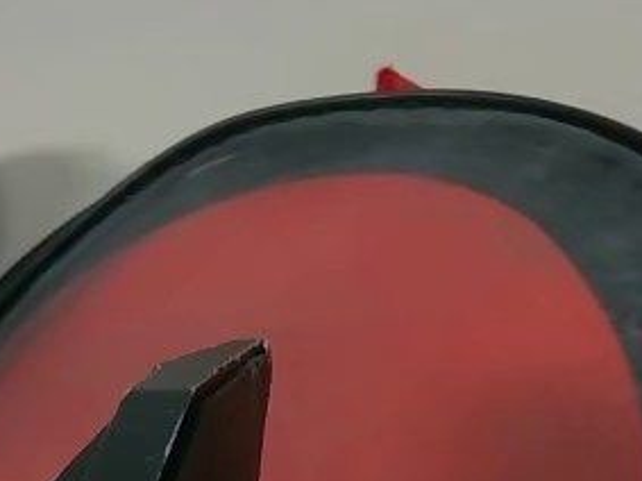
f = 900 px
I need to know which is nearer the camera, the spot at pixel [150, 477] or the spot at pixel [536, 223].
The nearer to the camera, of the spot at pixel [150, 477] and the spot at pixel [536, 223], is the spot at pixel [150, 477].
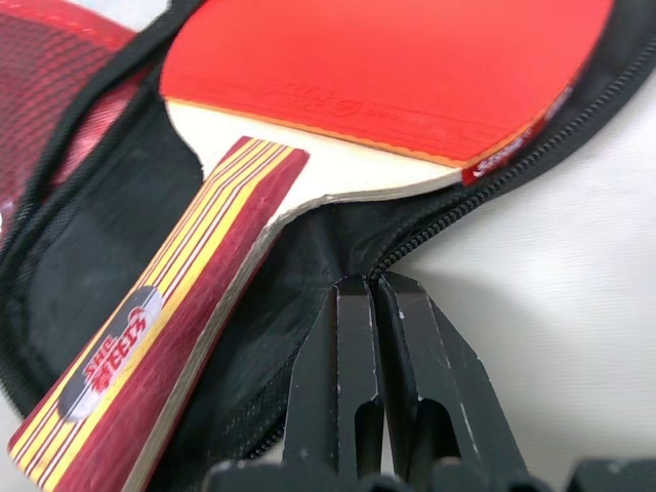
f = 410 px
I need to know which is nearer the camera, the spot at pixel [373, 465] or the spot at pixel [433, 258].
The nearer to the camera, of the spot at pixel [373, 465] and the spot at pixel [433, 258], is the spot at pixel [373, 465].
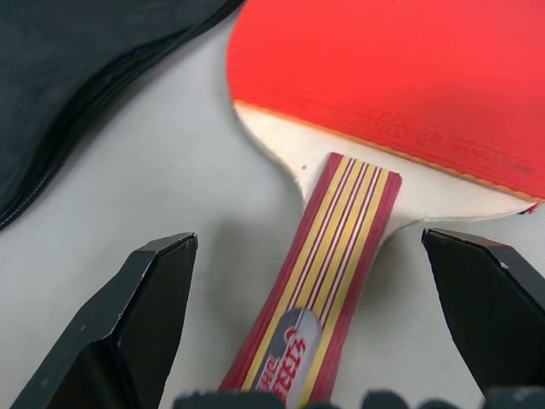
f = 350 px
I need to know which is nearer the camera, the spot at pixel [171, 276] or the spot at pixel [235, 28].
The nearer to the camera, of the spot at pixel [171, 276] and the spot at pixel [235, 28], is the spot at pixel [171, 276].
